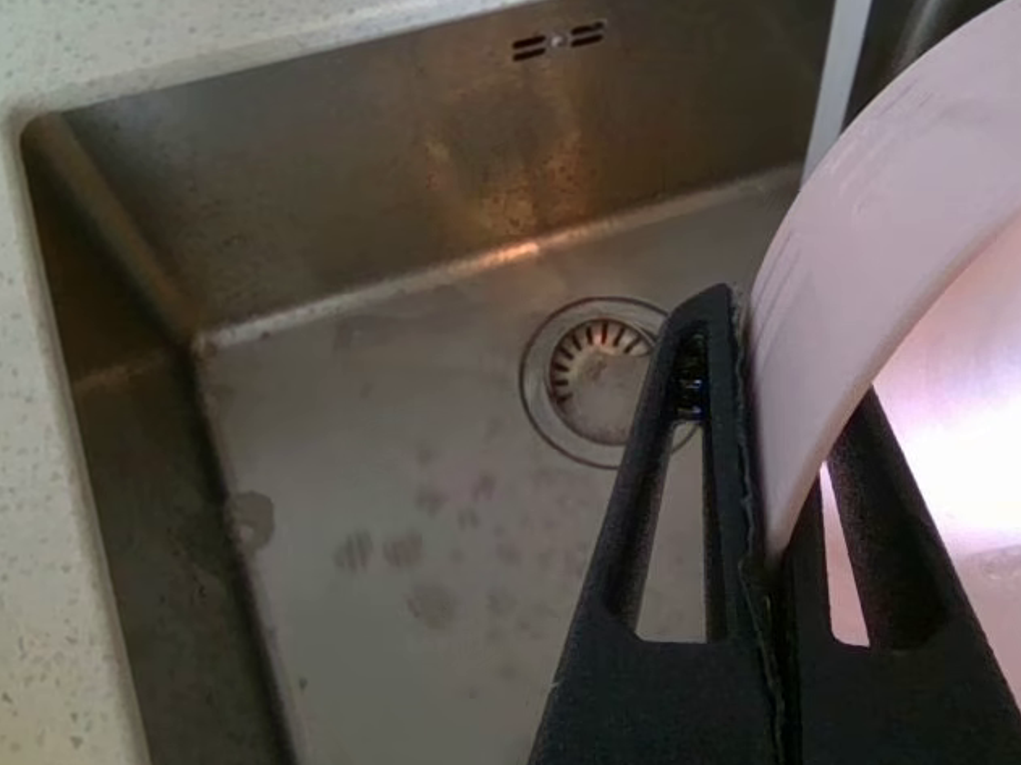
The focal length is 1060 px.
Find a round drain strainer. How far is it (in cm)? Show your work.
Pixel: (594, 340)
Opposite edges: (558, 450), (605, 298)
Apparent span = √((605 − 558)² + (450 − 298)²) = 159 px
True span ≈ 9.6 cm
Distance from the camera = focal length × true span / apparent span = 1060 × 9.6 / 159 = 64.0 cm
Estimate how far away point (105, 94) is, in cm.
43.0
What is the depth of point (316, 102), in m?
0.473
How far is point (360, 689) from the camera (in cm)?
52.7
